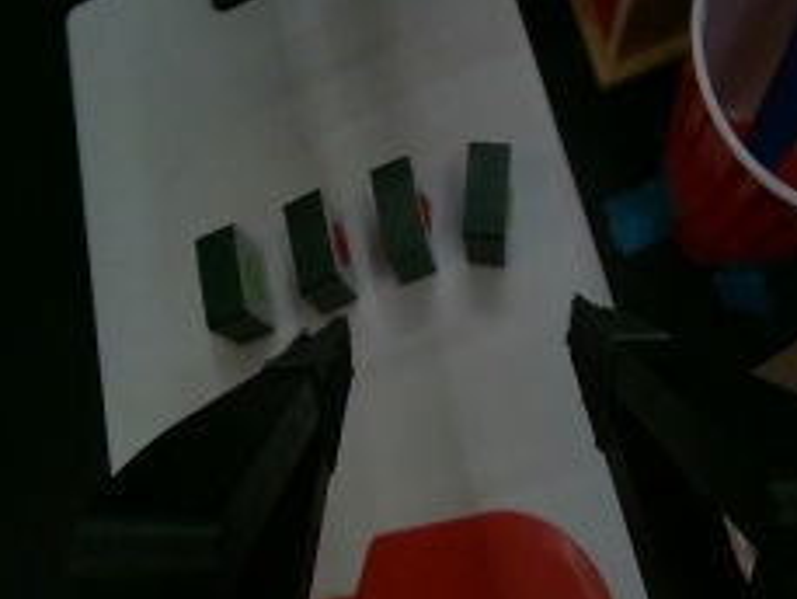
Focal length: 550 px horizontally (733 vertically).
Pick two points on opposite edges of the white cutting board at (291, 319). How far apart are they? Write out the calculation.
Actual span ~ 27.5 cm
Edges: (107, 379), (587, 224)
Span in the image = sqrt((587 - 107)**2 + (379 - 224)**2) = 504 px
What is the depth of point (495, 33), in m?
0.326
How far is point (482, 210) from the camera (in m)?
0.258
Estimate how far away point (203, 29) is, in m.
0.359
